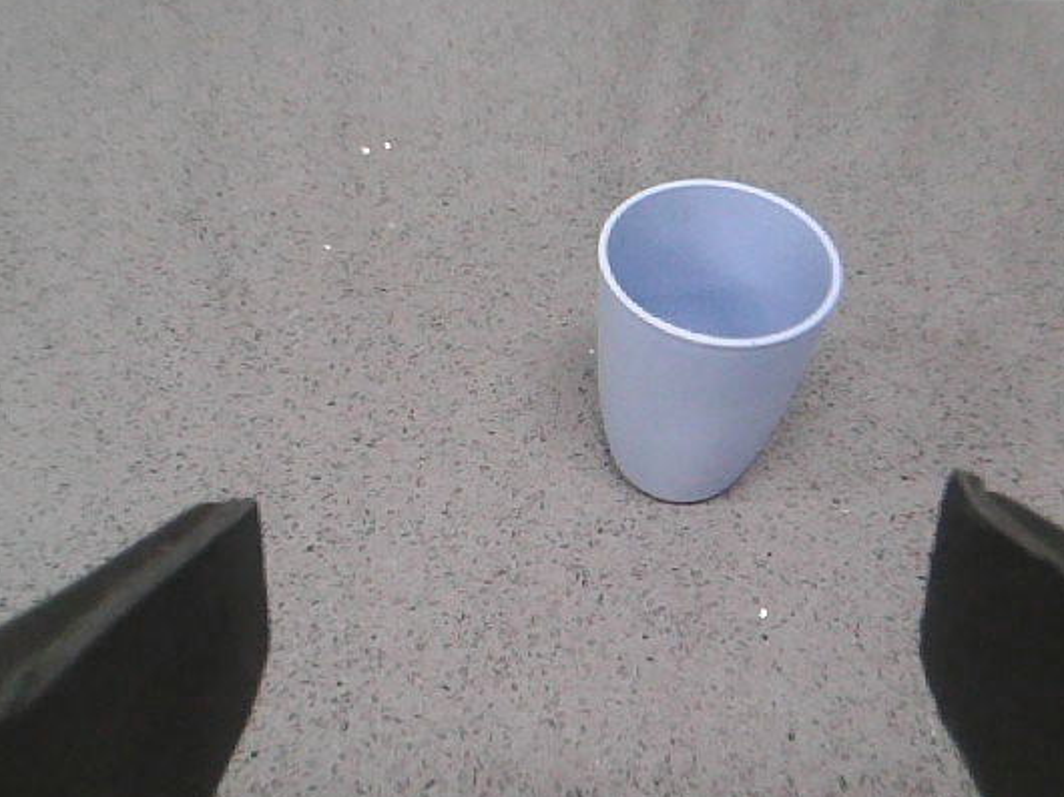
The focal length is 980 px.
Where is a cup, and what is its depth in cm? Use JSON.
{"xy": [721, 284], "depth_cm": 36.7}
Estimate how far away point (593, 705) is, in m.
0.32
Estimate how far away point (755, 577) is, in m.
0.35
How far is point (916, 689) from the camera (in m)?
0.33
